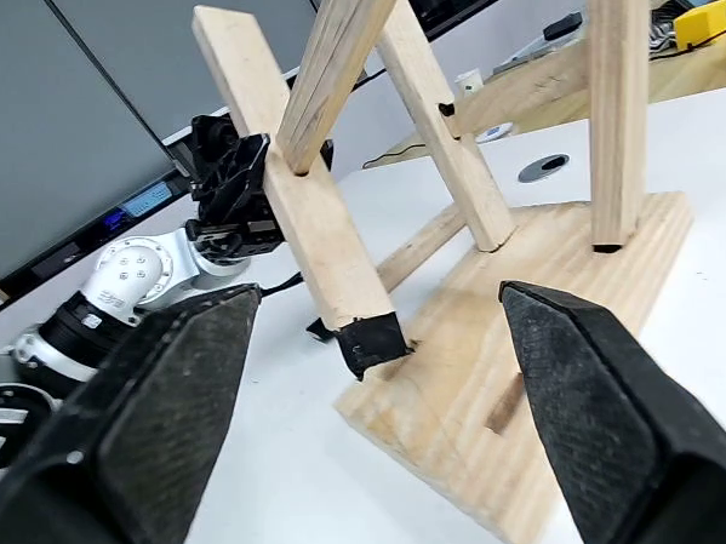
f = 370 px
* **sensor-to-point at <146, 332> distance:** 69 mm
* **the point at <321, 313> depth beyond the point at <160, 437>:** 144 mm
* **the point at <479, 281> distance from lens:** 279 mm
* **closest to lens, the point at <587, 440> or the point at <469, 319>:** the point at <587, 440>
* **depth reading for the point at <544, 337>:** 78 mm
